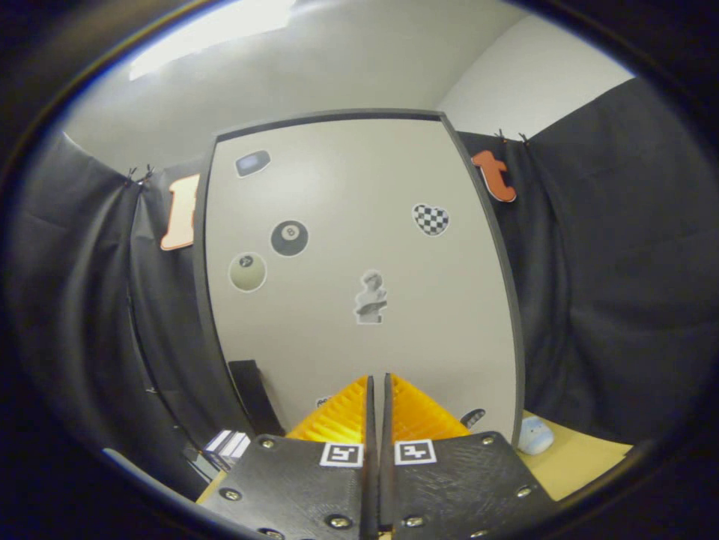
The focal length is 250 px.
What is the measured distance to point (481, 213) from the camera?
0.271 meters

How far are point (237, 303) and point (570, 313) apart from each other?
3.068ft

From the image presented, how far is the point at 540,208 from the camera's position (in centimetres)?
65.0

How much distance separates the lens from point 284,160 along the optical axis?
0.880 ft

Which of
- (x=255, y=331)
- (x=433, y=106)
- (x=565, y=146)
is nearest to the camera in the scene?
(x=255, y=331)

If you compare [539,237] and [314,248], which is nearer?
[314,248]

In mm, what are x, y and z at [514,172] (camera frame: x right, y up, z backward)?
(500, 380, -631)

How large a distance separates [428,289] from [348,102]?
1926 mm

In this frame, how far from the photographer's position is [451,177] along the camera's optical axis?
28.0cm

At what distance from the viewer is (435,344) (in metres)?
0.229

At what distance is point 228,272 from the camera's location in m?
0.234

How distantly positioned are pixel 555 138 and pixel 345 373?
42.85 inches

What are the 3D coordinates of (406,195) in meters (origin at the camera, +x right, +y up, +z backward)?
(0.052, 0.099, -0.267)

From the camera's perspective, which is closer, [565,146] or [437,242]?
[437,242]

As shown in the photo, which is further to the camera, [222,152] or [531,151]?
[531,151]

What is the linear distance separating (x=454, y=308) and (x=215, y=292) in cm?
25.3

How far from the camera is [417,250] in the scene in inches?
9.91

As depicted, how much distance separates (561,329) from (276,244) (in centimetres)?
91.6

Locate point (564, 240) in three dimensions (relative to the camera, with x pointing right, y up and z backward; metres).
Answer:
(0.692, 0.127, -0.619)

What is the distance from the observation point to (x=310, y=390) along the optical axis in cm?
21.0

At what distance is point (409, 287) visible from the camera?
24.1 centimetres

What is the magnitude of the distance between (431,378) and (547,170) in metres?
0.946

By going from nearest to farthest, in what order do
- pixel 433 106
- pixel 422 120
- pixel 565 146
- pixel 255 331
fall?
1. pixel 255 331
2. pixel 422 120
3. pixel 565 146
4. pixel 433 106
